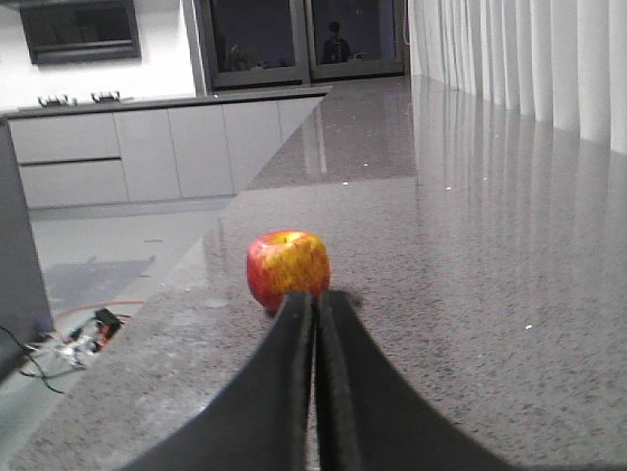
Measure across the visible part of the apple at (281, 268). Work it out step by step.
Physical size ≈ 6.9 cm
Edges: (248, 280), (326, 254)
Size in pixels = √((326 − 248)² + (280 − 254)²) = 82 px
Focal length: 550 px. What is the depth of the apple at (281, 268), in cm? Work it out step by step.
Distance = focal length × physical size ÷ size in pixels = 550 × 6.9 ÷ 82 = 46.3 cm
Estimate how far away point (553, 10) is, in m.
1.16
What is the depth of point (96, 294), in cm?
278.9
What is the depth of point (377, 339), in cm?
41.1
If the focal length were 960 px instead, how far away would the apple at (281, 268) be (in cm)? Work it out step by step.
Distance = focal length × physical size ÷ size in pixels = 960 × 6.9 ÷ 82 = 80.8 cm
